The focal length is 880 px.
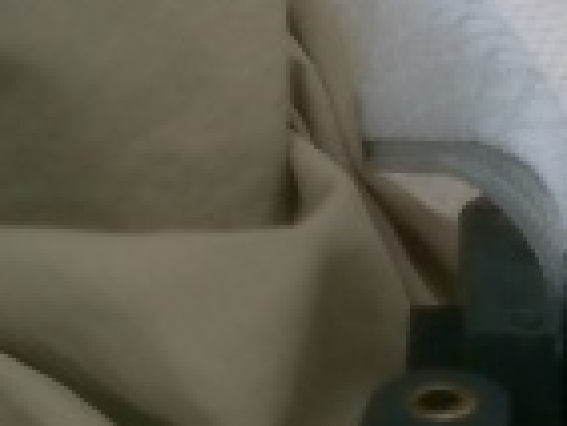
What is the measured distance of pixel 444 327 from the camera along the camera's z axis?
0.277 feet

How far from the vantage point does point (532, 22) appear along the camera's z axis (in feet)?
0.945

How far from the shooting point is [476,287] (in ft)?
0.275

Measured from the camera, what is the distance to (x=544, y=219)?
0.092 metres

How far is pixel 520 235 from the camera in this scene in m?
0.095
